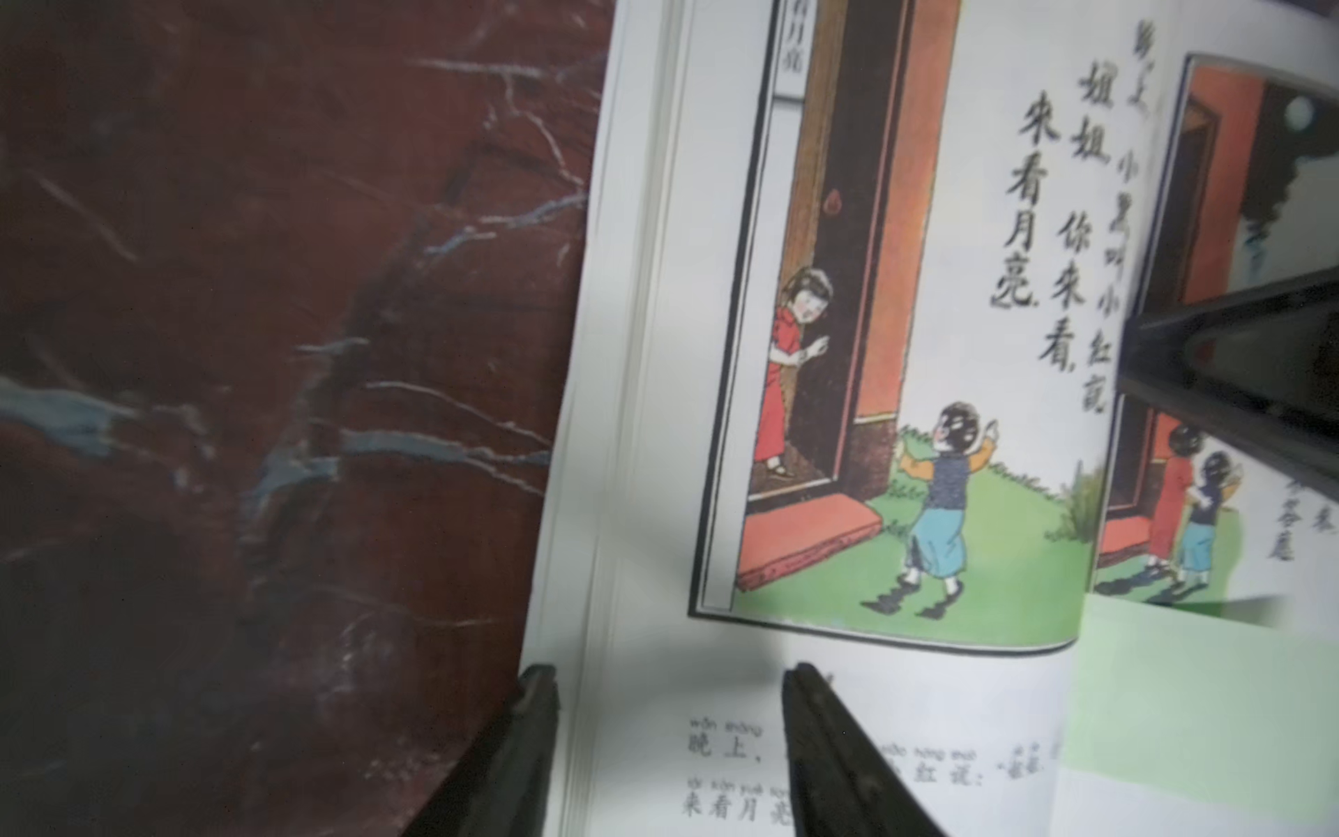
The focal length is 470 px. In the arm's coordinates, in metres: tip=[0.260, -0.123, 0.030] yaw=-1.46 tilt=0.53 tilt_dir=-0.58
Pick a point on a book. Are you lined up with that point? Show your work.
Book: pixel (862, 480)
Spot straight below the gripper: (658, 664)
Error right in the image ~ 0.043 m
Error up in the image ~ 0.036 m
Image right, in the arm's axes = (cos(yaw), sin(yaw)) = (cos(-1.46), sin(-1.46)) = (0.111, -0.994)
Image up, in the arm's axes = (-sin(yaw), cos(yaw)) = (0.994, 0.111)
Move = error right * image right + error up * image up = 0.043 * (0.111, -0.994) + 0.036 * (0.994, 0.111) = (0.041, -0.039) m
Goal = tip + move = (0.260, -0.123) + (0.041, -0.039) = (0.301, -0.162) m
Distance to move = sqrt(0.041**2 + (-0.039)**2) = 0.057 m
Lined up (within 0.02 m)? 0.057 >= 0.02, so no
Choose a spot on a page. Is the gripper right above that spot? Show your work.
Page: pixel (895, 196)
Spot straight below the gripper: (658, 664)
Error right in the image ~ 0.049 m
Error up in the image ~ 0.092 m
Image right, in the arm's axes = (cos(yaw), sin(yaw)) = (cos(-1.46), sin(-1.46)) = (0.111, -0.994)
Image up, in the arm's axes = (-sin(yaw), cos(yaw)) = (0.994, 0.111)
Move = error right * image right + error up * image up = 0.049 * (0.111, -0.994) + 0.092 * (0.994, 0.111) = (0.097, -0.038) m
Goal = tip + move = (0.260, -0.123) + (0.097, -0.038) = (0.357, -0.161) m
Distance to move = sqrt(0.097**2 + (-0.038)**2) = 0.104 m
Lined up (within 0.02 m)? 0.104 >= 0.02, so no
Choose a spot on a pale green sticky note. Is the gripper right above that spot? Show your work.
Pale green sticky note: pixel (1201, 699)
Spot straight below the gripper: (658, 664)
Error right in the image ~ 0.164 m
Error up in the image ~ -0.033 m
Image right, in the arm's axes = (cos(yaw), sin(yaw)) = (cos(-1.46), sin(-1.46)) = (0.111, -0.994)
Image up, in the arm's axes = (-sin(yaw), cos(yaw)) = (0.994, 0.111)
Move = error right * image right + error up * image up = 0.164 * (0.111, -0.994) + (-0.033) * (0.994, 0.111) = (-0.015, -0.167) m
Goal = tip + move = (0.260, -0.123) + (-0.015, -0.167) = (0.245, -0.290) m
Distance to move = sqrt((-0.015)**2 + (-0.167)**2) = 0.168 m
Lined up (within 0.02 m)? 0.168 >= 0.02, so no
